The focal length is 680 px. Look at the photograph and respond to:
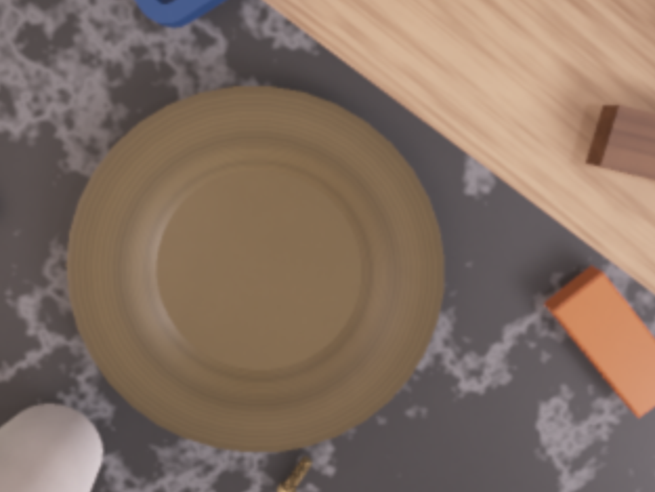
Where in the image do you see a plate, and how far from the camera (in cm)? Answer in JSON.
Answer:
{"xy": [255, 270], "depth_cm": 31.5}

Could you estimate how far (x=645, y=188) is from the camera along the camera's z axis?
1.035ft

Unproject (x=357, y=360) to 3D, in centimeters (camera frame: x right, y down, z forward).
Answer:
(1.4, 5.3, 31.8)

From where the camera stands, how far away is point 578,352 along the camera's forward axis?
12.98 inches

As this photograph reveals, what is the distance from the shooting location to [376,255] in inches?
12.24

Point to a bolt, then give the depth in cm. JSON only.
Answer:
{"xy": [294, 480], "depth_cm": 33.3}

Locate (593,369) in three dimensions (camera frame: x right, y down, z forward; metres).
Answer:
(0.129, 0.060, 0.332)

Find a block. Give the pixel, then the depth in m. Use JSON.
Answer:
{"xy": [616, 341], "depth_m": 0.314}

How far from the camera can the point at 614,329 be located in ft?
1.02

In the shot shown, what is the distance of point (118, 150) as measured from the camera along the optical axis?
0.958 ft

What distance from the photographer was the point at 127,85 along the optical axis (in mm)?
302

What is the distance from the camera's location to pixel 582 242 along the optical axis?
319 mm

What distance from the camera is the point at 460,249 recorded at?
1.046 feet
